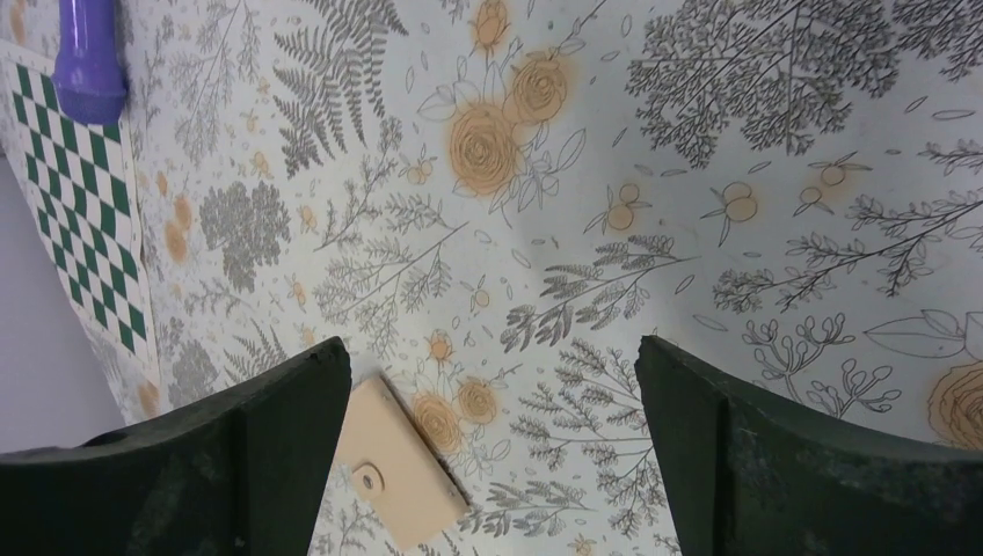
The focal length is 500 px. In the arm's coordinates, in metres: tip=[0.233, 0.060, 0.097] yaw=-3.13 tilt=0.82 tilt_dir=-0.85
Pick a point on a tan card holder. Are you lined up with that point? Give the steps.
Tan card holder: pixel (394, 468)
Going straight down, the gripper lands at: (616, 275)
Gap right in the image ≈ -0.133 m
Gap up in the image ≈ -0.143 m
Image right, in the arm's axes = (cos(yaw), sin(yaw)) = (cos(-3.13), sin(-3.13)) = (-1.000, -0.012)
Image up, in the arm's axes = (-sin(yaw), cos(yaw)) = (0.012, -1.000)
Move = gap right × image right + gap up × image up = -0.133 × (-1.000, -0.012) + (-0.143) × (0.012, -1.000) = (0.131, 0.145) m
Goal = tip + move = (0.233, 0.060) + (0.131, 0.145) = (0.364, 0.205) m
Distance to move = √(0.131² + 0.145²) = 0.195 m
Lined up (within 0.02 m)? 0.195 ≥ 0.02, so no
